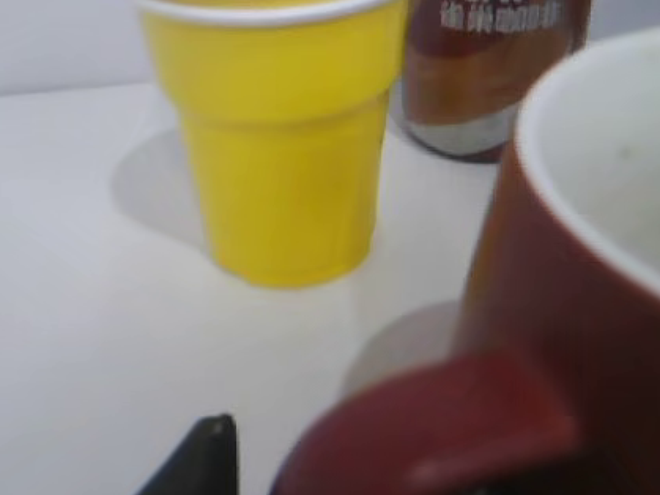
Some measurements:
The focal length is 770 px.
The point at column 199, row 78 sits 6 inches from the camera.
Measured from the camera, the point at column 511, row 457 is 3 inches away.
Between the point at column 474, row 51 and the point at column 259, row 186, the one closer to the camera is the point at column 259, row 186.
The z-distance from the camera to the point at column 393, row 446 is 3 inches.
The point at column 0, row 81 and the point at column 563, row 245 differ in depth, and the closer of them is the point at column 563, row 245.
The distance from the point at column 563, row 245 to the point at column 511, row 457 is 1 inch.
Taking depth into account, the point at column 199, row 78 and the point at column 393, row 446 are 4 inches apart.
